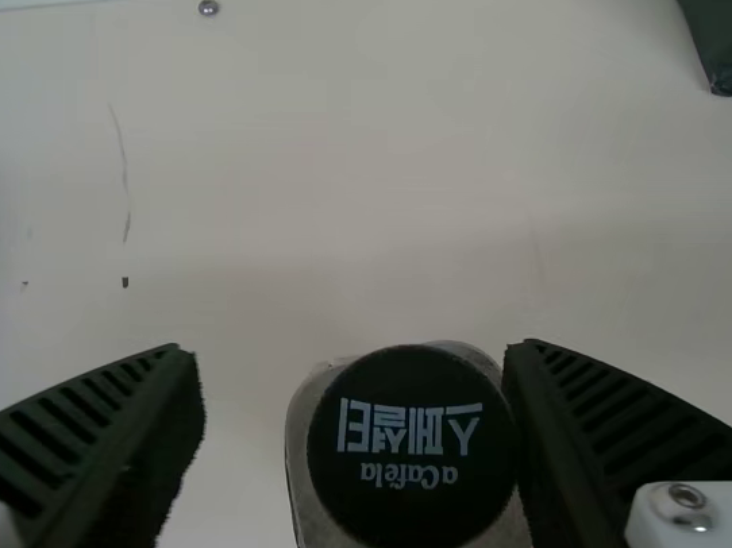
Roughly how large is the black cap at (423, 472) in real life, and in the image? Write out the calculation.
Real size: about 3.7 cm
Edge pixels: (365, 356), (459, 544)
Size in the image = sqrt((459 - 365)^2 + (544 - 356)^2) = 210 px
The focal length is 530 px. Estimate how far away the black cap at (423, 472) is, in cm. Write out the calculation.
Distance from the camera = focal length * real size / size in the image = 530 * 3.7 / 210 = 9.3 cm
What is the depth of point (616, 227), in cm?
29.2
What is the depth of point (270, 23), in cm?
35.4
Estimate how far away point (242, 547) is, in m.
0.242
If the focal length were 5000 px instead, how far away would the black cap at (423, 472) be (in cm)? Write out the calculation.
Distance from the camera = focal length * real size / size in the image = 5000 * 3.7 / 210 = 88.1 cm
